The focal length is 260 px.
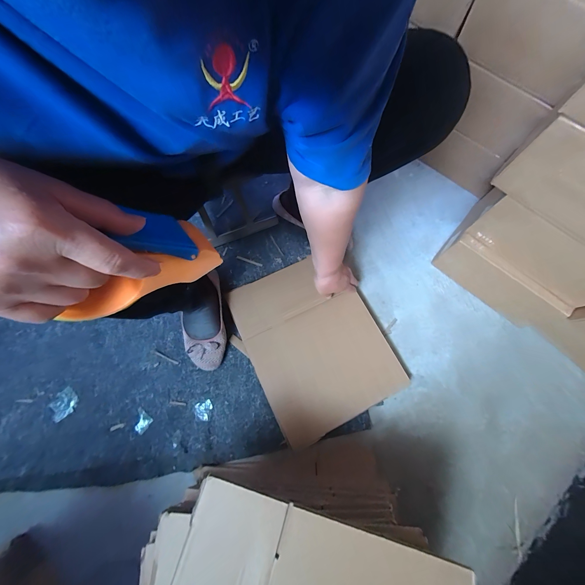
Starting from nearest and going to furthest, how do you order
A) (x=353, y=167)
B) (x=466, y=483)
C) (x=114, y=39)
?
(x=114, y=39) < (x=353, y=167) < (x=466, y=483)

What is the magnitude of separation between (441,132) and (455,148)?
412mm

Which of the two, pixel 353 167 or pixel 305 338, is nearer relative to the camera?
pixel 353 167

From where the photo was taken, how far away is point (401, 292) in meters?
0.672

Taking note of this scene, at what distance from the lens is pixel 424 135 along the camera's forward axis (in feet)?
1.259

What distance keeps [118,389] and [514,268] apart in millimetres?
890

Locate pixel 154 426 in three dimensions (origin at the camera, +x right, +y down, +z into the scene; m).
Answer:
(-0.299, 0.290, 0.569)

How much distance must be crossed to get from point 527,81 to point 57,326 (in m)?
1.138

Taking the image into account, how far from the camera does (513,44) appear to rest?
0.498 meters

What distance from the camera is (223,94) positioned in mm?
202

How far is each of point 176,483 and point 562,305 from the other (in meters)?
0.871

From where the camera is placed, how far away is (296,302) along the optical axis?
607 mm

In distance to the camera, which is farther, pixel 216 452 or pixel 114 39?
pixel 216 452

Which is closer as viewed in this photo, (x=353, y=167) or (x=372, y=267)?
(x=353, y=167)

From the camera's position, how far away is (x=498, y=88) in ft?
1.796

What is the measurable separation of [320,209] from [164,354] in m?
0.491

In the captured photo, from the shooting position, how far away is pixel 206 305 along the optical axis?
1.821 ft

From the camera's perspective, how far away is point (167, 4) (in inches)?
5.61

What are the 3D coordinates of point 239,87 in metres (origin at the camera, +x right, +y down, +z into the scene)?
(-0.041, -0.157, 0.201)

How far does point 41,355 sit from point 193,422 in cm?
40.1

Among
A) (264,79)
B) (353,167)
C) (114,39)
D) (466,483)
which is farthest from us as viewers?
(466,483)

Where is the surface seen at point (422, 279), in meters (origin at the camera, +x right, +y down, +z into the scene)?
(0.337, -0.035, 0.681)

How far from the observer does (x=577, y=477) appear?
539mm
